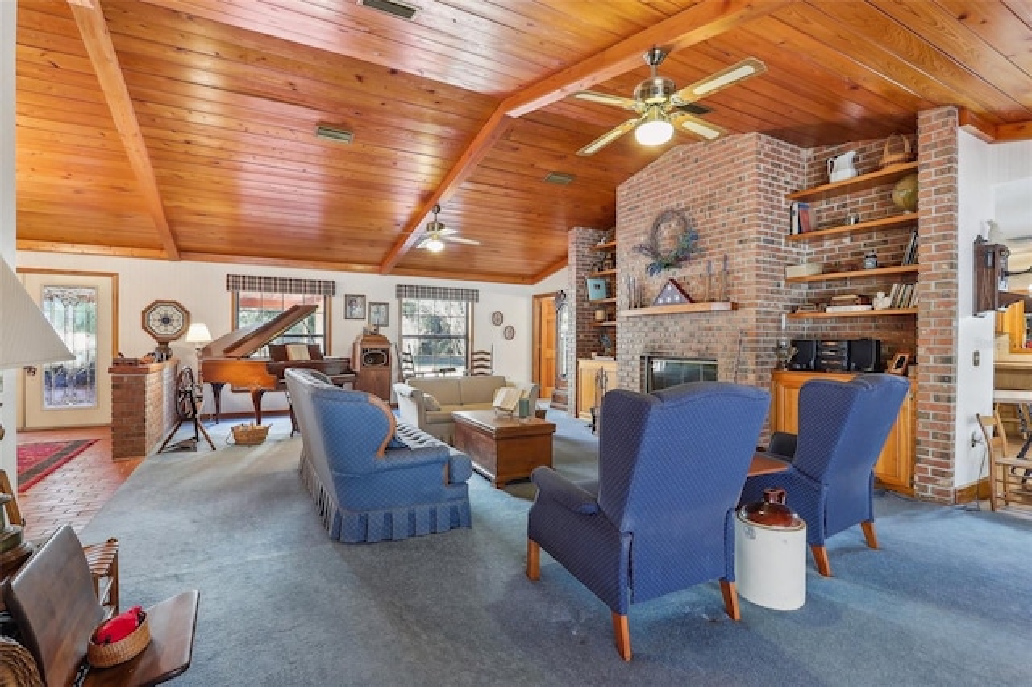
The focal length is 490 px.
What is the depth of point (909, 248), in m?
3.943
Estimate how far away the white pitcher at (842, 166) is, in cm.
436.7
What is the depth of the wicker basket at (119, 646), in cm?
130.0
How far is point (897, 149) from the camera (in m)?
4.016
